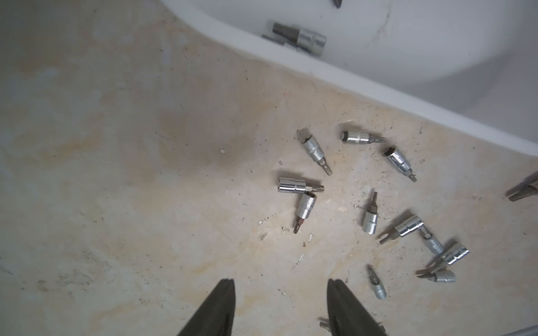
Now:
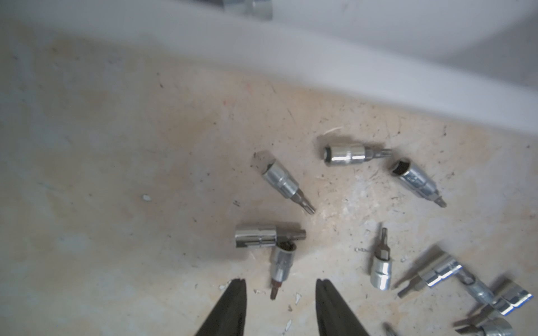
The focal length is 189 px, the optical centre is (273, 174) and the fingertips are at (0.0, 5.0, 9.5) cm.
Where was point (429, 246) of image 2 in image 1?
[404, 209]
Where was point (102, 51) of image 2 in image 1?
[214, 52]
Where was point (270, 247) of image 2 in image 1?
[299, 194]
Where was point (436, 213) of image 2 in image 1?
[411, 187]
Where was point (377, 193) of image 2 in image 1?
[373, 167]
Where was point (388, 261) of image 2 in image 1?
[376, 214]
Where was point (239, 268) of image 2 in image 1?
[274, 210]
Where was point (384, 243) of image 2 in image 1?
[374, 202]
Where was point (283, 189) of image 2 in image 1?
[313, 155]
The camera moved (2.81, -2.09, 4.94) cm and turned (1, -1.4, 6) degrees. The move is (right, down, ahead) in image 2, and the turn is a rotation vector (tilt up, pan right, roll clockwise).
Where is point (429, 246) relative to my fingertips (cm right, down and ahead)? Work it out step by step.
Same point in image 1: (404, 209)
Lens distortion: small
With the camera's turn undone = (404, 209) rotated by (-1, 1.4, -6) degrees = (415, 199)
Parallax in y = 199 - 246 = -47 px
Pixels from centre = 199 - 174 = 25 px
Depth = (focal length · move down - pixels from centre · move ahead) / parallax = (189 · (-2.09) - 25 · 4.94) / (-47) = (-395.01 - 123.5) / (-47) = -518.51 / (-47) = 11.0 cm
Right of the camera ≈ 9.1 cm
Down from the camera ≈ 3.9 cm
From the fingertips = (right, down, depth) - fingertips = (9.1, 3.9, 11.0) - (0.0, 5.0, 9.5) = (9.1, -1.1, 1.5) cm
Between the fingers? no
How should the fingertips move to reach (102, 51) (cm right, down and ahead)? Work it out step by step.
Same point in image 1: (214, 52)
Lens distortion: small
With the camera's turn undone = (214, 52) rotated by (-1, 1.4, -6) degrees = (208, 64)
Parallax in x = 208 - 102 = 106 px
Pixels from centre = 208 - 273 = -65 px
Depth = (focal length · move right - pixels from centre · move ahead) / parallax = (189 · 2.81 - (-65) · 4.94) / 106 = (531.09 - (-321.1)) / 106 = 852.19 / 106 = 8.0 cm
Right of the camera ≈ -7.3 cm
Down from the camera ≈ -4.9 cm
From the fingertips = (right, down, depth) - fingertips = (-7.3, -4.9, 8.0) - (0.0, 5.0, 9.5) = (-7.3, -9.9, -1.5) cm
Between the fingers? no
